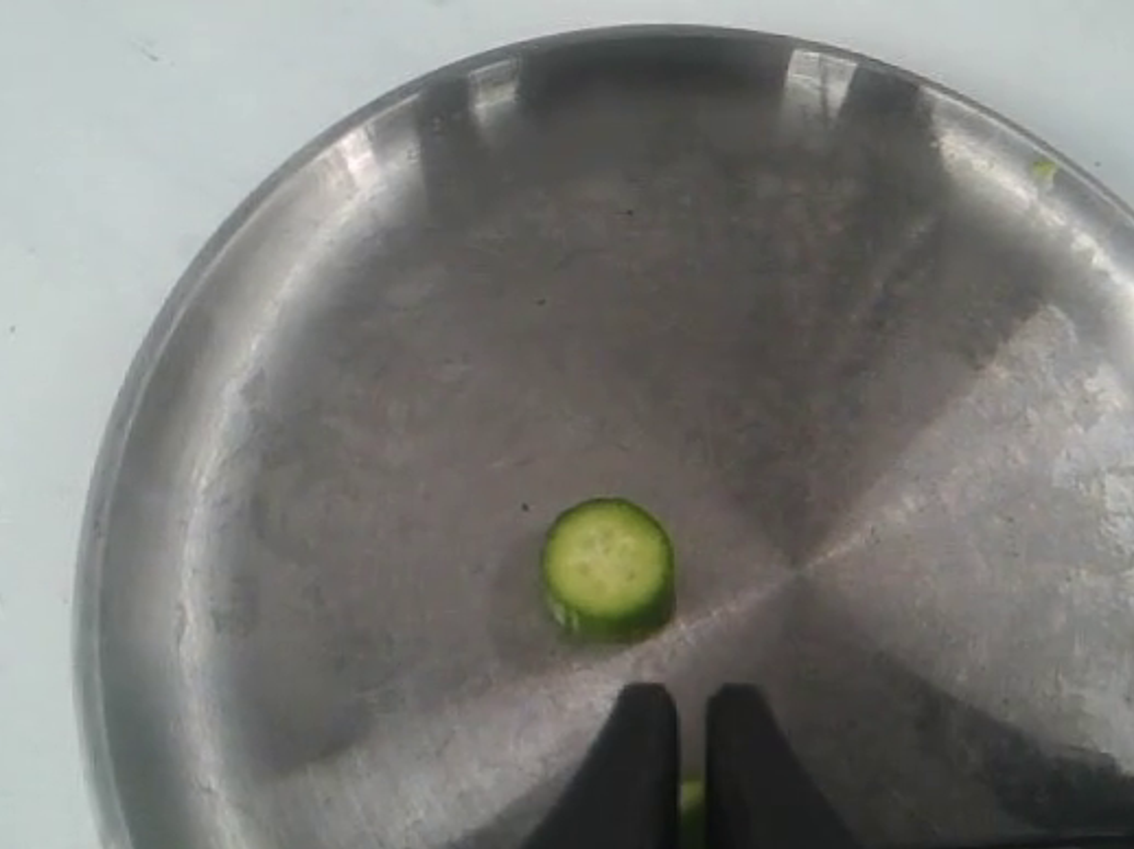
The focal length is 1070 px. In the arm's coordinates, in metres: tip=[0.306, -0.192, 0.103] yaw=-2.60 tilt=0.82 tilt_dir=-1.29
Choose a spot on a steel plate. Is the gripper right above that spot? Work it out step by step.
Steel plate: pixel (970, 438)
Where the gripper would land: (566, 841)
Offset right in the image ≈ 0.092 m
Offset up in the image ≈ 0.093 m
Image right, in the arm's axes = (cos(yaw), sin(yaw)) = (cos(-2.60), sin(-2.60)) = (-0.857, -0.516)
Image up, in the arm's axes = (-sin(yaw), cos(yaw)) = (0.516, -0.857)
Move = offset right × image right + offset up × image up = 0.092 × (-0.857, -0.516) + 0.093 × (0.516, -0.857) = (-0.031, -0.127) m
New position = tip + move = (0.306, -0.192) + (-0.031, -0.127) = (0.275, -0.319) m
Distance to move = √((-0.031)² + (-0.127)²) = 0.131 m
Lined up (within 0.02 m)? 0.131 ≥ 0.02, so no
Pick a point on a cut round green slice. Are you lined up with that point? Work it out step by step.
Cut round green slice: pixel (609, 570)
Where the gripper would land: (566, 841)
Offset right in the image ≈ 0.004 m
Offset up in the image ≈ 0.048 m
Image right, in the arm's axes = (cos(yaw), sin(yaw)) = (cos(-2.60), sin(-2.60)) = (-0.857, -0.516)
Image up, in the arm's axes = (-sin(yaw), cos(yaw)) = (0.516, -0.857)
Move = offset right × image right + offset up × image up = 0.004 × (-0.857, -0.516) + 0.048 × (0.516, -0.857) = (0.021, -0.043) m
New position = tip + move = (0.306, -0.192) + (0.021, -0.043) = (0.327, -0.235) m
Distance to move = √(0.021² + (-0.043)²) = 0.048 m
Lined up (within 0.02 m)? 0.048 ≥ 0.02, so no
